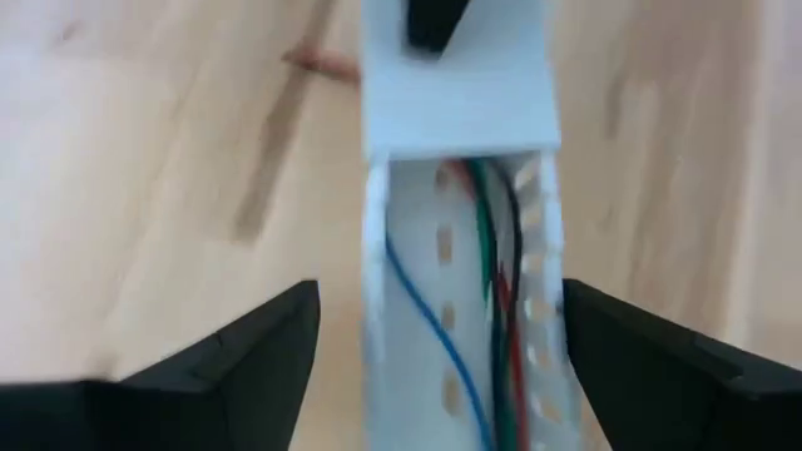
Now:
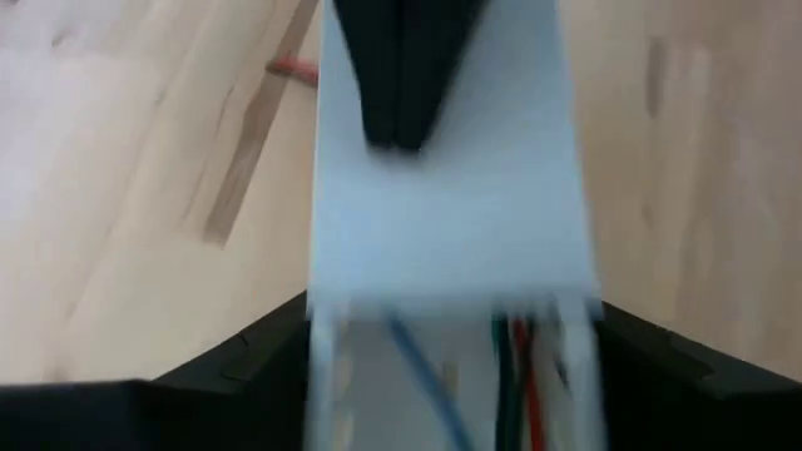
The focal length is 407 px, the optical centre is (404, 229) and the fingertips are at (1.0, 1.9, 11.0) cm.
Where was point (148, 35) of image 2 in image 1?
[163, 37]
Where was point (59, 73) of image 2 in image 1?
[65, 71]
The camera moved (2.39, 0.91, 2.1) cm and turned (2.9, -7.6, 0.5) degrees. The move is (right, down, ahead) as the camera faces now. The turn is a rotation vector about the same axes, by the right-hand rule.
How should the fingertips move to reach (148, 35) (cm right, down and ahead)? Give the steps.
Match in image 1: (163, 37)
Lens distortion: small
Corrected for the turn = (163, 37) rotated by (-2.9, 7.6, -0.5) degrees = (234, 75)
Parallax in x = 234 - 148 = 86 px
Pixels from centre = 234 - 404 = -170 px
Depth = (focal length * move right - pixels from centre * move ahead) / parallax = (407 * 2.39 - (-170) * 2.1) / 86 = (972.73 - (-357)) / 86 = 1329.73 / 86 = 15.5 cm
Right of the camera ≈ -9.9 cm
Down from the camera ≈ -7.5 cm
Offset = (right, down, depth) - fingertips = (-9.9, -7.5, 15.5) - (1.0, 1.9, 11.0) = (-10.9, -9.4, 4.5) cm
Between the fingers? no
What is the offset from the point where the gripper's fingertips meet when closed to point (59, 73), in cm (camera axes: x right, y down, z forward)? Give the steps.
Match in image 1: (65, 71)
Lens distortion: small
Corrected for the turn = (65, 71) rotated by (-2.9, 7.6, -0.5) degrees = (151, 110)
Parallax in x = 151 - 59 = 92 px
Pixels from centre = 151 - 404 = -253 px
Depth = (focal length * move right - pixels from centre * move ahead) / parallax = (407 * 2.39 - (-253) * 2.1) / 92 = (972.73 - (-531.3)) / 92 = 1504.03 / 92 = 16.3 cm
Right of the camera ≈ -14.0 cm
Down from the camera ≈ -6.3 cm
Offset = (right, down, depth) - fingertips = (-14.0, -6.3, 16.3) - (1.0, 1.9, 11.0) = (-15.0, -8.2, 5.3) cm
Between the fingers? no
